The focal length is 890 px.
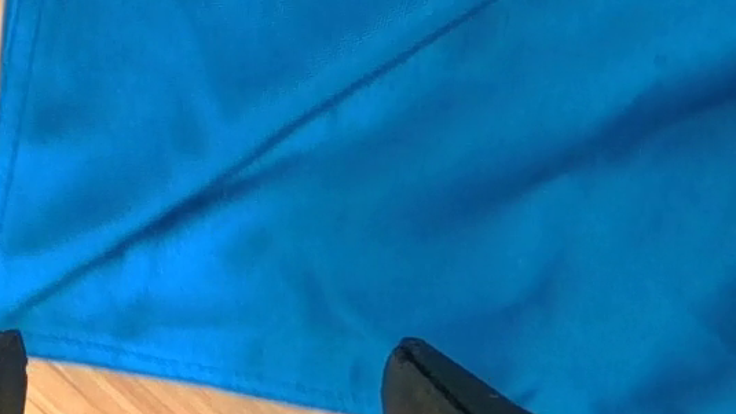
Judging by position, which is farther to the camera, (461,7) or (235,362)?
(235,362)

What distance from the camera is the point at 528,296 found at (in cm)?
21.7

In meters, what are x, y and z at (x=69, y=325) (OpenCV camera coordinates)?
(-0.079, 0.031, 0.223)

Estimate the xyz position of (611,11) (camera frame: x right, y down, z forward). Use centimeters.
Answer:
(4.9, -4.1, 20.1)

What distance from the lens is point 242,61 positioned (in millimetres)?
206

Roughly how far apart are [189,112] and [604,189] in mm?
96

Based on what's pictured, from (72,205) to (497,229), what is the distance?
10.3 cm

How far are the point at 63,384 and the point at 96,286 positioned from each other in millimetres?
32

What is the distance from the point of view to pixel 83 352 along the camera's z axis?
22.5 centimetres

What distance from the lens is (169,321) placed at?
222 millimetres

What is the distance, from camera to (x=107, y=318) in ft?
0.730

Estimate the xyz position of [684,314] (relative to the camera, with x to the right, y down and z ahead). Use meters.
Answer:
(0.070, 0.025, 0.216)

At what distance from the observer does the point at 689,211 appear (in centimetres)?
21.0

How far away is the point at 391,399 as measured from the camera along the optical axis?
143mm

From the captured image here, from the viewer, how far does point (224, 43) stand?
205 mm

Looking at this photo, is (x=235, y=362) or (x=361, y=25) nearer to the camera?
(x=361, y=25)

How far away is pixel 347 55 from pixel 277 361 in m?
0.077

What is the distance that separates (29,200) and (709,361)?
167 mm

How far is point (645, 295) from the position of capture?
215 millimetres

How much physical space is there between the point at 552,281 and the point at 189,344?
0.294ft
